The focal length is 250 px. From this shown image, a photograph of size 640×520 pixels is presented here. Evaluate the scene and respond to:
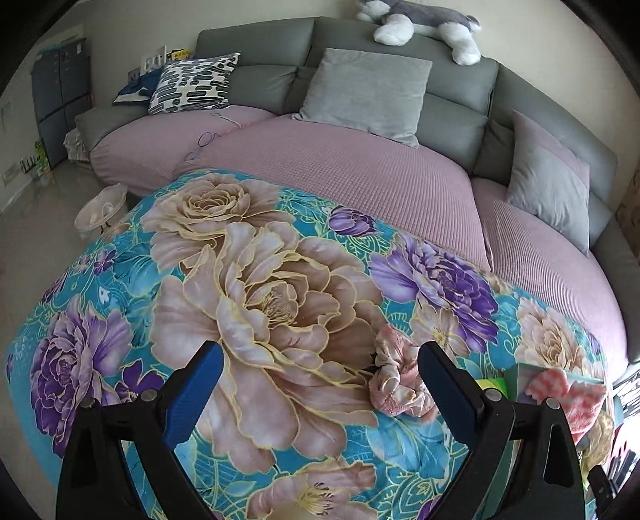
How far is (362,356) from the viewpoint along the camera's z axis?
0.228 m

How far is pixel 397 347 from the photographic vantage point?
21.0cm

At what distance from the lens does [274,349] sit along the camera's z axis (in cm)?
22.2

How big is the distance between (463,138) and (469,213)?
0.424 m

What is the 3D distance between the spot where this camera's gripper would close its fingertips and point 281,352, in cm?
10.4

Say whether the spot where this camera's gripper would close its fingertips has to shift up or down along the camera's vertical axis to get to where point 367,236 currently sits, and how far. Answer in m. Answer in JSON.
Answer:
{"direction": "up", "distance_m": 0.089}

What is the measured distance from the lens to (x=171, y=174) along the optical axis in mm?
529

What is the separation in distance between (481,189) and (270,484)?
869mm

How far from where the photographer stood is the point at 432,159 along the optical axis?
0.596 metres

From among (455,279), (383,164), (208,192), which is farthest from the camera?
(383,164)

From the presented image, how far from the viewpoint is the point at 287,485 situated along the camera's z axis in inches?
5.75

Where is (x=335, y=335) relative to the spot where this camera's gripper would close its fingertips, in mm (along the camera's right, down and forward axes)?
(17, 25, 108)

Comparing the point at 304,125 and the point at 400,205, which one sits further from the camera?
the point at 304,125

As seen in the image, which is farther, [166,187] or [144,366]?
[166,187]

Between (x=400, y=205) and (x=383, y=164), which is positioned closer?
(x=400, y=205)

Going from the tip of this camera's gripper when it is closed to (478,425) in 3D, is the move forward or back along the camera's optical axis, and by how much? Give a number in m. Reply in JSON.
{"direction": "back", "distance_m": 0.075}

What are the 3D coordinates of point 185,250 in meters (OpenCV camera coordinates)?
(-0.167, -0.032, 0.274)

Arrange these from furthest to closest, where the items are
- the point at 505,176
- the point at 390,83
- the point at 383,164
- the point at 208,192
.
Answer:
1. the point at 505,176
2. the point at 390,83
3. the point at 383,164
4. the point at 208,192

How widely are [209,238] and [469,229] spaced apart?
0.453 m

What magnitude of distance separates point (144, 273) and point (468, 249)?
50.6 cm

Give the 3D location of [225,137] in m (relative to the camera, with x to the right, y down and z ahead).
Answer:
(-0.254, -0.375, 0.556)

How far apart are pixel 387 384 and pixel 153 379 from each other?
0.217 m

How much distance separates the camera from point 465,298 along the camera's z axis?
0.286m

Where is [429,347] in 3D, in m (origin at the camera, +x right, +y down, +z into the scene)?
(0.049, 0.032, 0.097)

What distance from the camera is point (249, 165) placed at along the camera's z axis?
449 mm

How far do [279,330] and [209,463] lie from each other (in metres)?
0.146

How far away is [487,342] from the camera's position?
24.7cm
